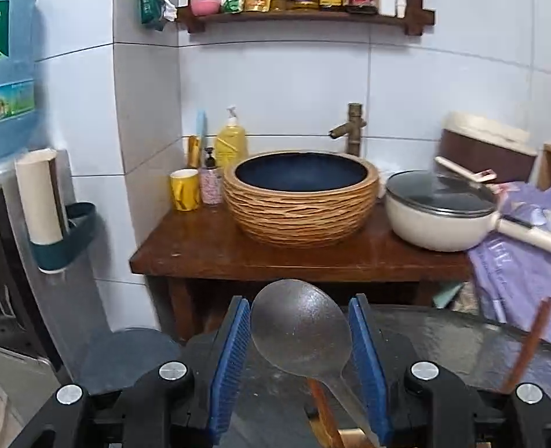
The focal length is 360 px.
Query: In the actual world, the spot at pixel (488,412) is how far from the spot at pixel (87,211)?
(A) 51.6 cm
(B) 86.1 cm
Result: B
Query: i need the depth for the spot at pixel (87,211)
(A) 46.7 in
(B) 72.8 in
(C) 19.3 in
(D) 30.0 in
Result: D
